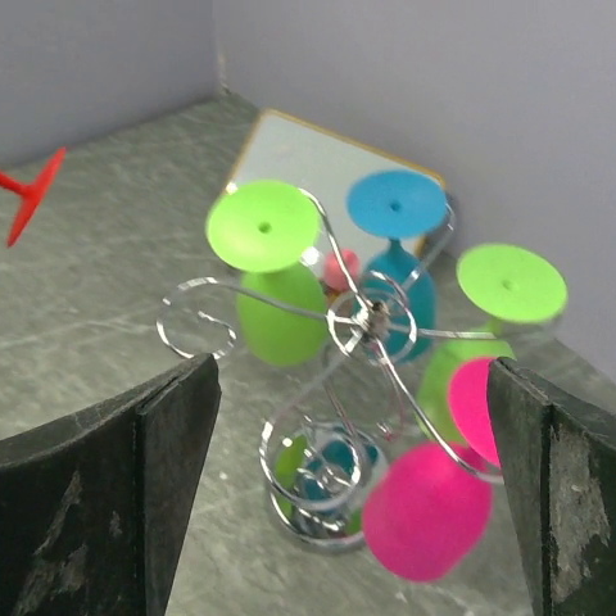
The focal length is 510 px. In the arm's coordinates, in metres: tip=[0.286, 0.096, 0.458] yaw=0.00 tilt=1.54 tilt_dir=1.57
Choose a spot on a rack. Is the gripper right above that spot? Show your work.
Rack: at (370, 321)
Spot straight below the gripper: (301, 591)
Error right in the image: about 0.020 m
Error up in the image: about 0.105 m
Image right, in the arm's axes = (cos(yaw), sin(yaw)) = (cos(0.00), sin(0.00)) = (1.000, 0.000)
Image up, in the arm's axes = (-sin(yaw), cos(yaw)) = (0.000, 1.000)
Move = error right * image right + error up * image up = 0.020 * (1.000, 0.000) + 0.105 * (0.000, 1.000) = (0.020, 0.105) m
Target = tip + move = (0.286, 0.096) + (0.020, 0.105) = (0.306, 0.201) m
Distance to move = sqrt(0.020^2 + 0.105^2) = 0.107 m
Lined up (within 0.02 m)? 0.107 >= 0.02, so no
